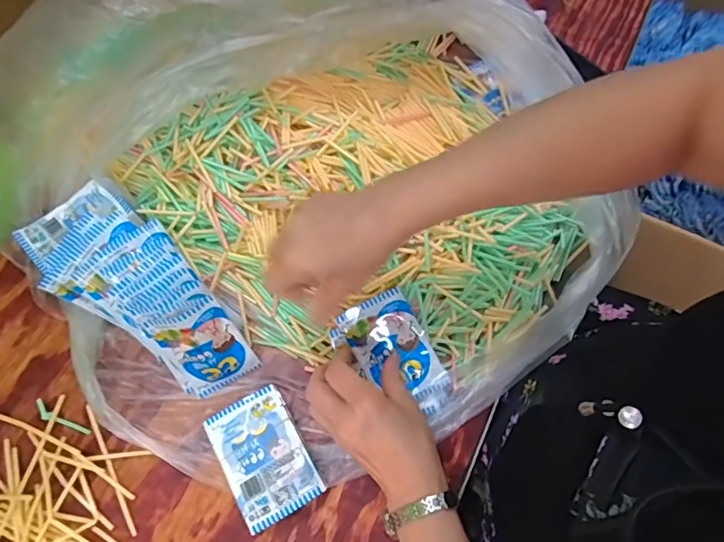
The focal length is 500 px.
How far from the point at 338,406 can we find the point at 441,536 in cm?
11.9

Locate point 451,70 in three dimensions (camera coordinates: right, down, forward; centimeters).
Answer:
(10.5, -23.5, 58.1)

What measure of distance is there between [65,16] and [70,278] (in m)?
0.23

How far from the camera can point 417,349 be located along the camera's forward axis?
1.521 feet

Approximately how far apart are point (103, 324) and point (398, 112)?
37.2cm

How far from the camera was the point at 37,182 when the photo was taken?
495mm

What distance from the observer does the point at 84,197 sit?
20.58 inches

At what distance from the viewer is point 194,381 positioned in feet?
1.52

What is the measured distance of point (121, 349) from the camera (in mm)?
485

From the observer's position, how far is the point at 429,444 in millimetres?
392

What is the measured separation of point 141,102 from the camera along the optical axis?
1.515 feet

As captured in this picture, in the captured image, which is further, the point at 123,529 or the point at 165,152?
the point at 165,152

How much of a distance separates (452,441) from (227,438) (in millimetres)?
201

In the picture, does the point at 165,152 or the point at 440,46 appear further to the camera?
the point at 440,46

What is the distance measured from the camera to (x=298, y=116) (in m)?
0.52

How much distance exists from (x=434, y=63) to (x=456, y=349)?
346 mm

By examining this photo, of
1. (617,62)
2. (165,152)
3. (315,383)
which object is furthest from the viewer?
(617,62)

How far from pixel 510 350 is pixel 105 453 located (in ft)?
1.24

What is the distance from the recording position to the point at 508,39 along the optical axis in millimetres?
487

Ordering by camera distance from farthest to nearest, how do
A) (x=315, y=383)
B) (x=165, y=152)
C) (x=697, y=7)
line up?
1. (x=697, y=7)
2. (x=165, y=152)
3. (x=315, y=383)

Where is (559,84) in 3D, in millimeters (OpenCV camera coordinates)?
(193, -182, 484)

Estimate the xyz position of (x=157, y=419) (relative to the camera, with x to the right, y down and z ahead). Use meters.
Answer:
(-0.191, 0.139, 0.464)

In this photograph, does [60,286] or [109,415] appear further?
[60,286]
